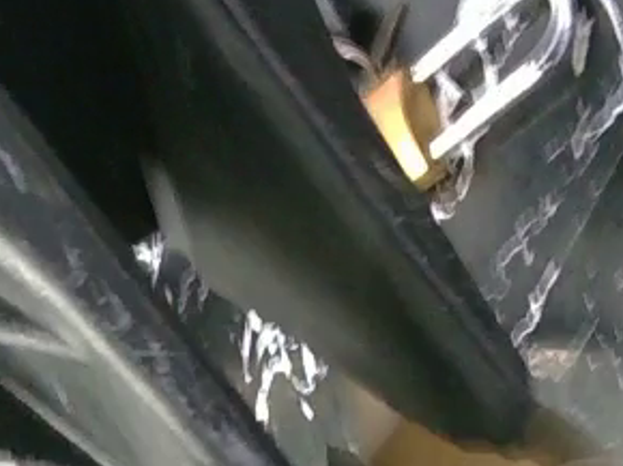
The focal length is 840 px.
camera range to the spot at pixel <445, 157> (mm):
217
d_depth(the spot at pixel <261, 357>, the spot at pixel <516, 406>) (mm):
205
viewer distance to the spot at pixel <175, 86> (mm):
113
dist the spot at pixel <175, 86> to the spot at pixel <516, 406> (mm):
60
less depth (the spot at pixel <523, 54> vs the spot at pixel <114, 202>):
spot at pixel <114, 202>
